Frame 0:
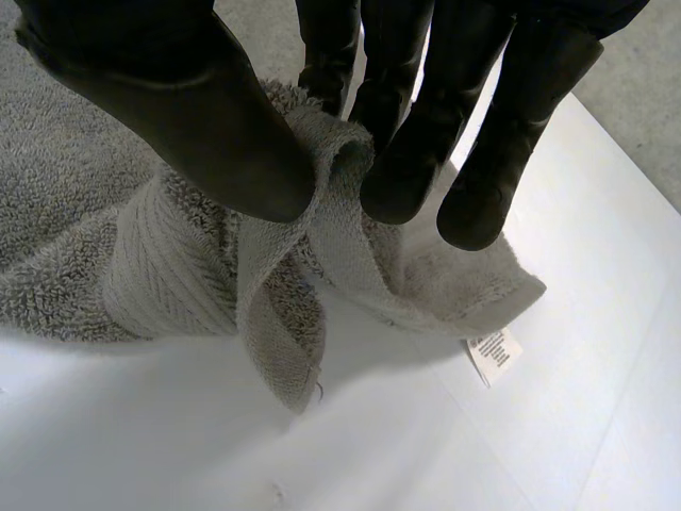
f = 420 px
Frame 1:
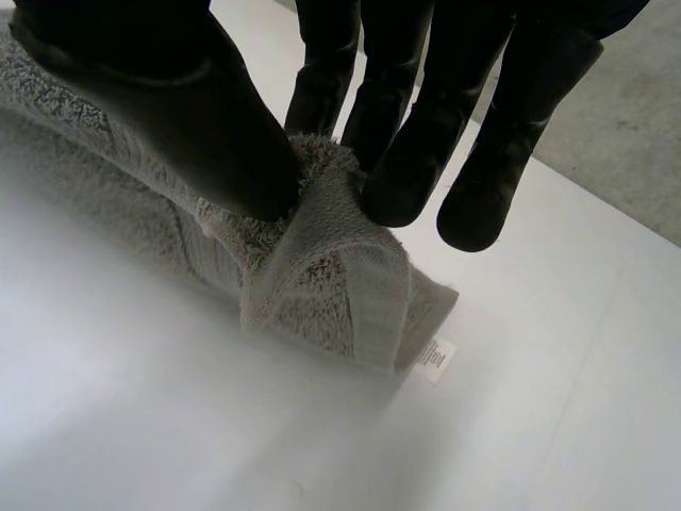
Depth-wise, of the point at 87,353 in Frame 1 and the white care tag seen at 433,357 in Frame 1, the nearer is the point at 87,353 in Frame 1.
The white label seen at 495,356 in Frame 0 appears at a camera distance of 25.7cm.
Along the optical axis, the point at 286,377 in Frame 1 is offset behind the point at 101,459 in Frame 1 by 6.3cm.
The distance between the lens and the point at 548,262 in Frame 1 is 47.9cm.
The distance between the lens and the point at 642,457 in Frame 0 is 28.1cm.
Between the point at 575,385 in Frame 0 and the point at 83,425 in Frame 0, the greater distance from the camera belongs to the point at 575,385 in Frame 0.
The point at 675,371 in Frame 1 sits 41.9cm from the camera.
